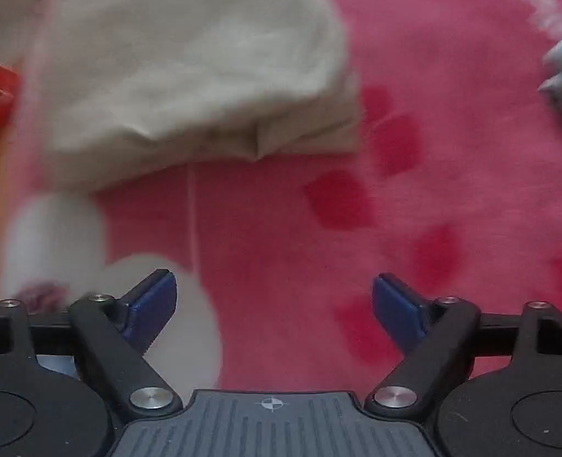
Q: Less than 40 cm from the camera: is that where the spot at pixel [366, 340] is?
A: Yep.
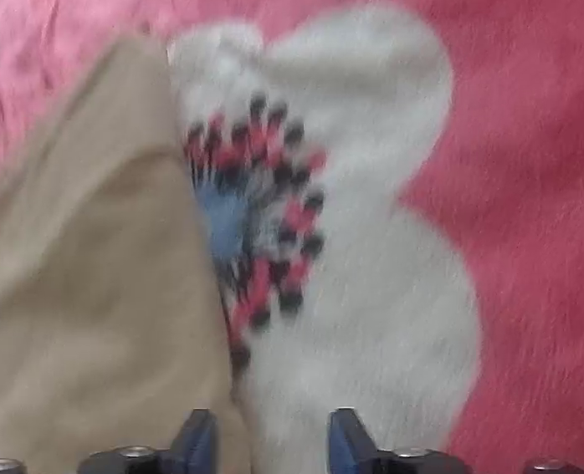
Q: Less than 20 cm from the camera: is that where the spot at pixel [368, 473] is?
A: Yep.
